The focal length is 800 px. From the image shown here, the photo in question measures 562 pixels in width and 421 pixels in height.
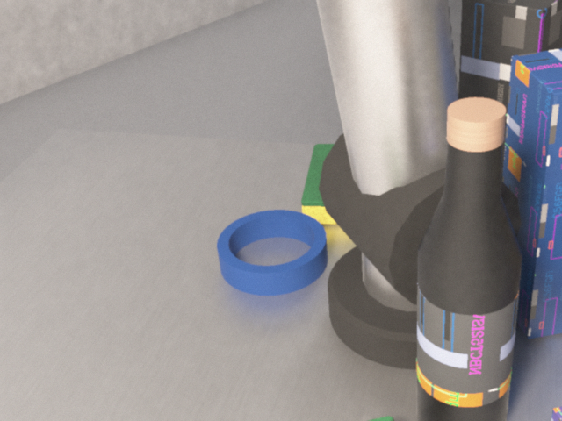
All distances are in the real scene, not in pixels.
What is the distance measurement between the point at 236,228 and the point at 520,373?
0.277 m

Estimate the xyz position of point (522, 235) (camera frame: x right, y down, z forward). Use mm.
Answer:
(175, 18, 576)

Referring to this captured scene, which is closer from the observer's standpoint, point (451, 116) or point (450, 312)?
point (451, 116)

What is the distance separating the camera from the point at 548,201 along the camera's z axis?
533mm

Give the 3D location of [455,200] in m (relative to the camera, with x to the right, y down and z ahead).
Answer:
(0.096, -0.006, 0.438)

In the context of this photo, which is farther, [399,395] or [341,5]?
[399,395]

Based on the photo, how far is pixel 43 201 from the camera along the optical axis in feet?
2.746

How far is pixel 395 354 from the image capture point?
0.575 m

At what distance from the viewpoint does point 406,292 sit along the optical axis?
0.541 m

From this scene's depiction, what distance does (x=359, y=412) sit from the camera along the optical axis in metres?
0.554

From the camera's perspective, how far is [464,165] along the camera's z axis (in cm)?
42.3

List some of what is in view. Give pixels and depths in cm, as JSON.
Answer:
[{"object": "bottle", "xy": [468, 277], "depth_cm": 44.5}]

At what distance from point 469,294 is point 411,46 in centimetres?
14.8

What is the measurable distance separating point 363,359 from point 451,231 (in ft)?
0.614

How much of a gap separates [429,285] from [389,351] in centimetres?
12.7

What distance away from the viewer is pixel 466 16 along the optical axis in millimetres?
677

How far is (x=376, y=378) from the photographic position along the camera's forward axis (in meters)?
0.580
